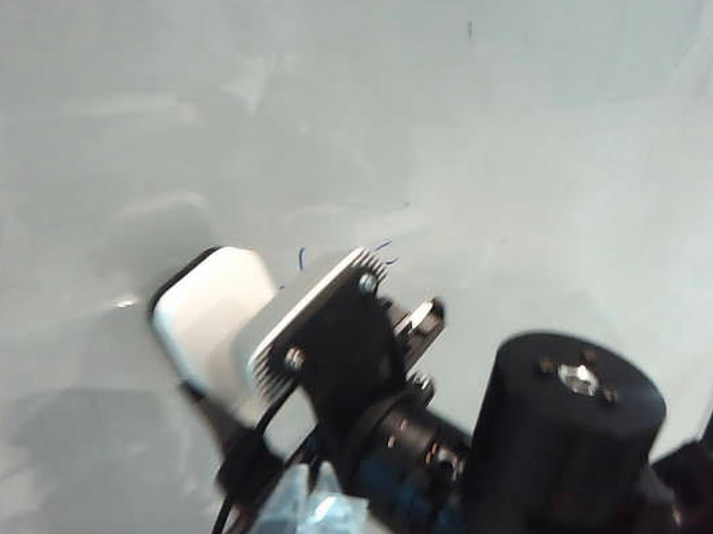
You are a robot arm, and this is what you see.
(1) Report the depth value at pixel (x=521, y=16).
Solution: about 392 millimeters
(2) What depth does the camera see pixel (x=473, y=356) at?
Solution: about 524 millimeters
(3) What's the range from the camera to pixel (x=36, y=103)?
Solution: about 285 millimeters
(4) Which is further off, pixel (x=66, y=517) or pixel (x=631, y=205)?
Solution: pixel (x=631, y=205)
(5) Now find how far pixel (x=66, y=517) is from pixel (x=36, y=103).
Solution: about 255 millimeters
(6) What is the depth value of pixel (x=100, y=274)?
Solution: about 333 millimeters
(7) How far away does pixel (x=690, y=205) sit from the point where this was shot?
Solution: about 593 millimeters
